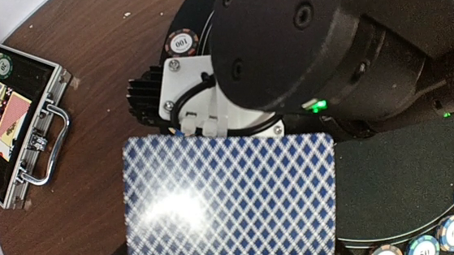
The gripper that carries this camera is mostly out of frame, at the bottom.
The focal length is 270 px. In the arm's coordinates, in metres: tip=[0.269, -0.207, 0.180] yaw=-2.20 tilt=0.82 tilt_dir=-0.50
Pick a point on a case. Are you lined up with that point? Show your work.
Case: at (8, 118)
Spot straight below the gripper: (232, 242)
Offset right in the image ≈ -0.338 m
Offset up in the image ≈ 0.102 m
Image right, in the arm's axes = (cos(yaw), sin(yaw)) = (cos(-2.20), sin(-2.20)) = (-0.589, -0.808)
Image up, in the arm's axes = (-sin(yaw), cos(yaw)) = (0.808, -0.589)
Move = offset right × image right + offset up × image up = -0.338 × (-0.589, -0.808) + 0.102 × (0.808, -0.589) = (0.281, 0.213) m
New position = tip + move = (0.269, -0.207) + (0.281, 0.213) = (0.550, 0.006) m
Distance to move = √(0.281² + 0.213²) = 0.353 m
Lined up (within 0.02 m)? 0.353 ≥ 0.02, so no
